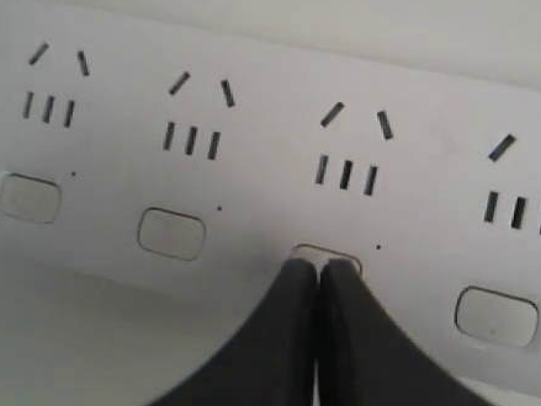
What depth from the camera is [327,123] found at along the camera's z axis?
15.7 centimetres

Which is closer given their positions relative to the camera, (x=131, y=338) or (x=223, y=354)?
(x=223, y=354)

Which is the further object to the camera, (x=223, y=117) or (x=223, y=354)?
(x=223, y=117)

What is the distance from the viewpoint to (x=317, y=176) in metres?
0.157

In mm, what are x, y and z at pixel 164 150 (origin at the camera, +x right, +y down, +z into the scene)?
(-29, -14, 168)

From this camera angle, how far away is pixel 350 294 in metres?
0.100

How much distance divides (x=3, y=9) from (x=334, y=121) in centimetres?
10.4

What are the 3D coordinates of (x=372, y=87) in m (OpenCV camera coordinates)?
(0.026, -0.030, 0.154)

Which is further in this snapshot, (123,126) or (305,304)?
(123,126)

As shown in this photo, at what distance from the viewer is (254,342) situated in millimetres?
85

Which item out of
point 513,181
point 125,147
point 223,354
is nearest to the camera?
point 223,354

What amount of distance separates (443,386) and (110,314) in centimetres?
12.6

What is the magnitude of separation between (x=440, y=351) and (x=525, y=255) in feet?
0.102

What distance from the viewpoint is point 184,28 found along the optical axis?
16.7 centimetres

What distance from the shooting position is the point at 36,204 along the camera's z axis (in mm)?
178

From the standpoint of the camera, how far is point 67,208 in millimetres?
175

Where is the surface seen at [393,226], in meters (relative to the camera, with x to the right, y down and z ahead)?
(0.031, 0.006, 0.152)

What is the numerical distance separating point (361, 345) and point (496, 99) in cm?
8.8

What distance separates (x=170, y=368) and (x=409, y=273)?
0.075 meters

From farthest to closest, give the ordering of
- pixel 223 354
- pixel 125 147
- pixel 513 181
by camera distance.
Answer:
pixel 125 147
pixel 513 181
pixel 223 354

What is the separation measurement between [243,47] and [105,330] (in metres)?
0.090

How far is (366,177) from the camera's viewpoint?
0.505ft

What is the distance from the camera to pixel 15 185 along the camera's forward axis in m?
0.179
